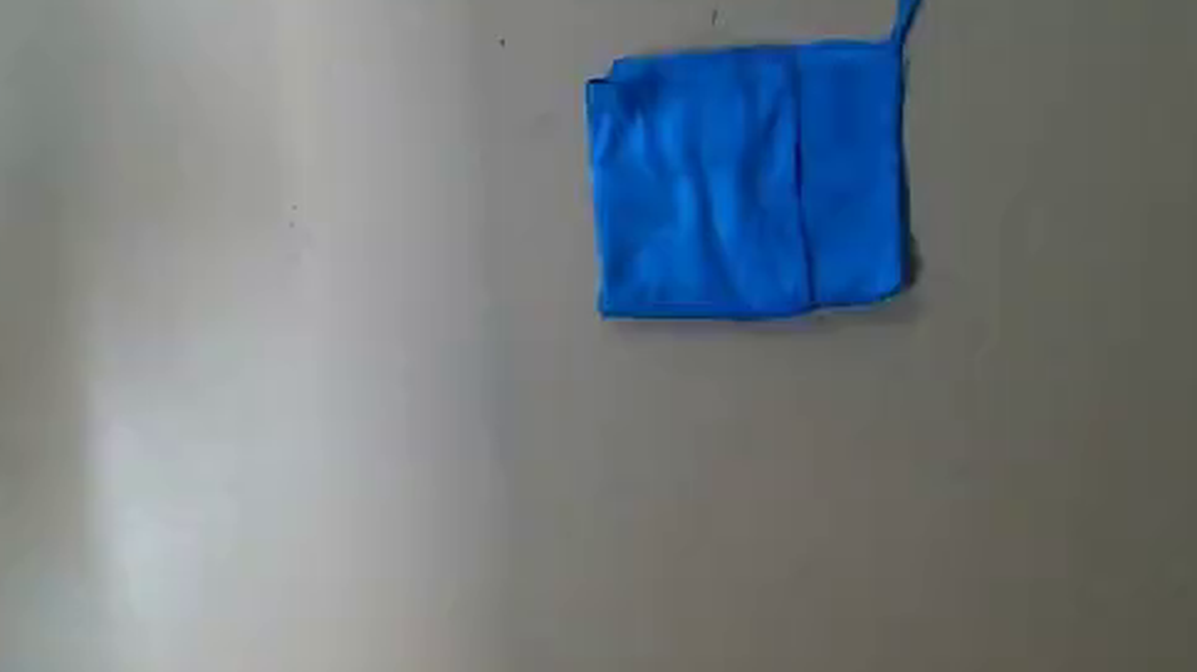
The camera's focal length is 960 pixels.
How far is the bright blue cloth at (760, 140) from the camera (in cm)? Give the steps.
Actual size ≈ 16.8 cm
Endpoints: (592, 151), (898, 132)
Size in the image = √((898 − 592)² + (151 − 132)²) = 307 px
Depth = focal length × actual size / size in the image = 960 × 16.8 / 307 = 52.5 cm
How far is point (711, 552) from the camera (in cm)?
58.1
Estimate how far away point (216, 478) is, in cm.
60.6
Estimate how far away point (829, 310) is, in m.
0.55
